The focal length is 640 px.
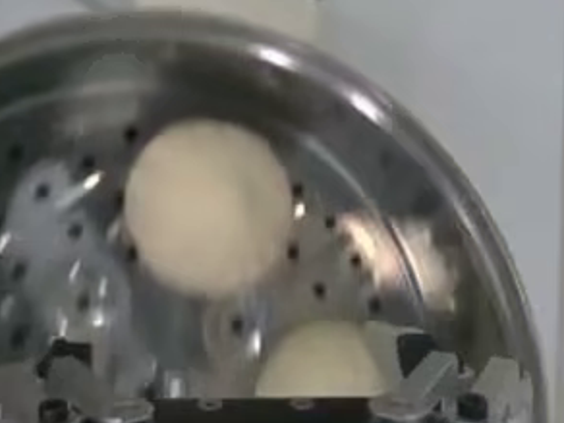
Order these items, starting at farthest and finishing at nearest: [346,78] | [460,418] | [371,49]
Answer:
1. [371,49]
2. [346,78]
3. [460,418]

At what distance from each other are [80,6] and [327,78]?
26.6cm

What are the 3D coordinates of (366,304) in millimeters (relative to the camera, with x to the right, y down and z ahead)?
(39, 44, 310)

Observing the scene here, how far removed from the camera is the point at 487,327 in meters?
0.285

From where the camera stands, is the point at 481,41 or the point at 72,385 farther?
the point at 481,41

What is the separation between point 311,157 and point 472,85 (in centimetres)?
26.7

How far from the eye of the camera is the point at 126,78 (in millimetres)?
271

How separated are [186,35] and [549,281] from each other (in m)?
0.385

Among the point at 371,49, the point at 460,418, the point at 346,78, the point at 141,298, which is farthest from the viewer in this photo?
the point at 371,49

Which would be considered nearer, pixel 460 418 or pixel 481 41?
pixel 460 418

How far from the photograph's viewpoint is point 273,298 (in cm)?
30.5

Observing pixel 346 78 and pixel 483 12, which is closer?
pixel 346 78

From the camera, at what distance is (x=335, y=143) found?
28.6 cm

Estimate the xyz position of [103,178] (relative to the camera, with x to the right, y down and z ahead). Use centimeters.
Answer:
(-8.3, -1.5, 28.7)

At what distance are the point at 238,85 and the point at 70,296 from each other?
0.392ft

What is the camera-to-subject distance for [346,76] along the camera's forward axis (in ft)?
0.823

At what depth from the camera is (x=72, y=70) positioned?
0.255 meters

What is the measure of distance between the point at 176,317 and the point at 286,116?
0.104 m

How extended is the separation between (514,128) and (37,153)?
0.386 m

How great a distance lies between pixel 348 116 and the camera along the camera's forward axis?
263 mm

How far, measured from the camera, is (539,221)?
0.521 metres

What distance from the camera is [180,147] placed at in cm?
26.9

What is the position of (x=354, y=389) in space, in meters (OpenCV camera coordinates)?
(0.031, 0.078, 0.286)
